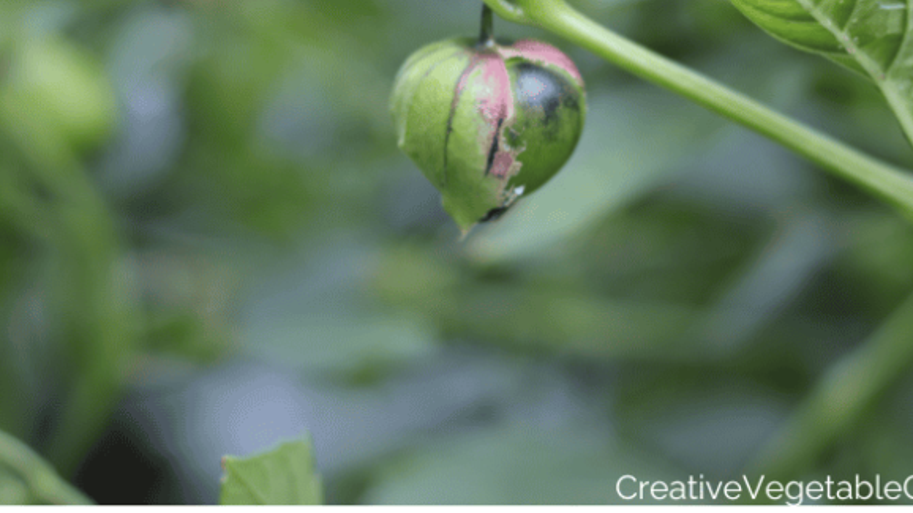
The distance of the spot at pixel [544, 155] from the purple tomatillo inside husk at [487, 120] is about 1.3 centimetres.
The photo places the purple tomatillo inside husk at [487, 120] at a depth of 25.8 centimetres.
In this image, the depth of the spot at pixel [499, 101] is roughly 25.9 centimetres.
